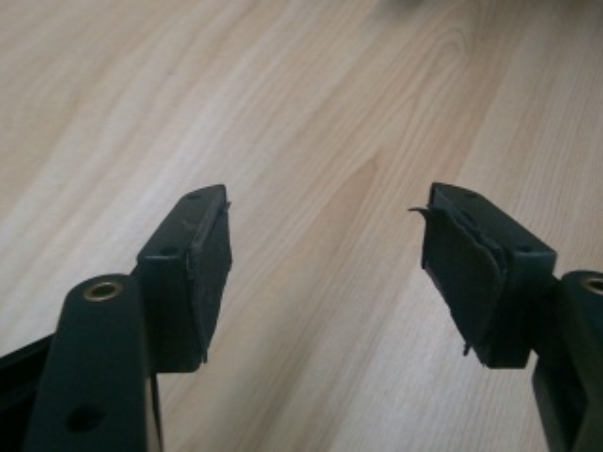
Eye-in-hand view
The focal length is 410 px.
Query: If I'm looking through this camera, how far away is point (36, 172), in cm? No need to be exact.
Result: 17
Query: Which object, point (581, 277) or point (313, 411), has more distance to the camera?
Result: point (313, 411)
Query: Out of point (228, 136) and point (579, 338), which one is the farther away?
Result: point (228, 136)
Query: How much is the distance from point (21, 108) to point (419, 31), in cm? No need to be exact.
Result: 22
Query: which one is more distant point (419, 31) or point (21, 108)
Result: point (419, 31)
Query: how far apart point (36, 172) and point (579, 338)
Measure in cm. No need to be exact.
Result: 20
